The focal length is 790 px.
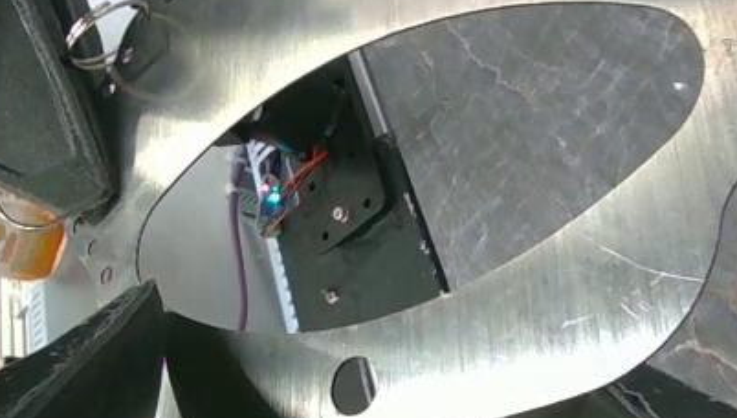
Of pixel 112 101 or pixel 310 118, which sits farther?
pixel 310 118

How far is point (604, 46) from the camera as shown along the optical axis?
1.370 feet

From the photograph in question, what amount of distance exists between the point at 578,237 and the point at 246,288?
1.598 ft

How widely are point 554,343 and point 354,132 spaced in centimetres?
42.3

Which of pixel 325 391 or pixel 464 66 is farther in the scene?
pixel 464 66

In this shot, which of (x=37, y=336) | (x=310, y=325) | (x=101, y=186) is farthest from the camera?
(x=37, y=336)

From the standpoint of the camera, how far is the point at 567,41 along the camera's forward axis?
1.424 ft

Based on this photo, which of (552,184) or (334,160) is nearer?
(552,184)

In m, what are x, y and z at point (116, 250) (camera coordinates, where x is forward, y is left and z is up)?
(0.169, 0.055, -0.009)

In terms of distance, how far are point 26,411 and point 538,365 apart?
6.3cm

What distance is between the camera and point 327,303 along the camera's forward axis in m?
0.513

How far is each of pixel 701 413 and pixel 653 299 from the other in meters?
0.016

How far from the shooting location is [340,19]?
15.3 centimetres

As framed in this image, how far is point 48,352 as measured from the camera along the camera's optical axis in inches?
4.20

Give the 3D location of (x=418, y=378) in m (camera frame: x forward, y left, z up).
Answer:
(0.114, -0.007, -0.024)

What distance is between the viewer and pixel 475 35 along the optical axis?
18.93 inches

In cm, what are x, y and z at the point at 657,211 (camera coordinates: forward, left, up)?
(10.2, -3.7, 0.0)

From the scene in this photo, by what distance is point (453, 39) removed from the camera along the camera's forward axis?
493 millimetres

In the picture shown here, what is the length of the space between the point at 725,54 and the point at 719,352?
10.80 inches

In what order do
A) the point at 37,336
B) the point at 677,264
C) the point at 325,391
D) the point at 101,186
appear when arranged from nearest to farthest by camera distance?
1. the point at 677,264
2. the point at 325,391
3. the point at 101,186
4. the point at 37,336

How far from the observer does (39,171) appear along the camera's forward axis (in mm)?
173

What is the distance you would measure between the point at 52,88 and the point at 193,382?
0.081m

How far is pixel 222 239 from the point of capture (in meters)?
0.614
